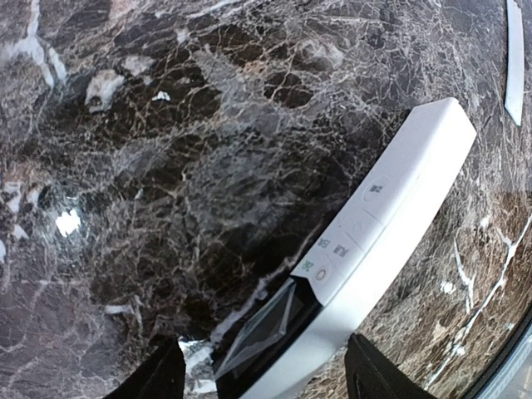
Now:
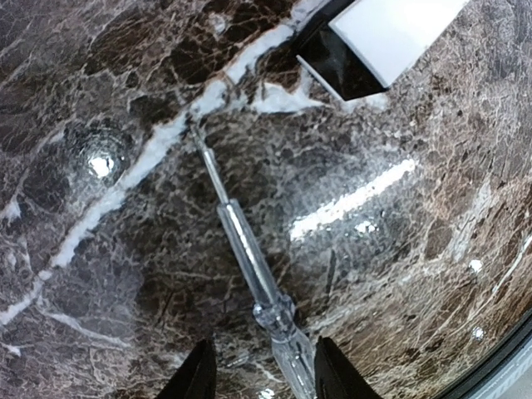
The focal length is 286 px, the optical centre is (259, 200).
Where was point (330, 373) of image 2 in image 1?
on the gripper
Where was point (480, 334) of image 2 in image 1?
out of view
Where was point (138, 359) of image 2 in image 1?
out of view
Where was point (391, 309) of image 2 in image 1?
out of view
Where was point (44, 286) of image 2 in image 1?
out of view
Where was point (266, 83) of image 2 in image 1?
[200, 380]
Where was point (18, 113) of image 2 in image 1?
[42, 387]
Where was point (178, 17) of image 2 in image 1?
[133, 349]
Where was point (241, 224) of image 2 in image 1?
out of view
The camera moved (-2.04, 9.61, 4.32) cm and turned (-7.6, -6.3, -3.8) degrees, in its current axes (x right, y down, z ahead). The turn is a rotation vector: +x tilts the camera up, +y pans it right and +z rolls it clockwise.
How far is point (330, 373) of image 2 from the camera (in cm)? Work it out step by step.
Same point in image 1: it moves with the camera, so can't triangulate
Depth by eye ≈ 6.9 cm
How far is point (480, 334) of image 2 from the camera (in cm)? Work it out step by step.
Same point in image 1: out of view, so can't triangulate
Depth by eye ≈ 12.7 cm
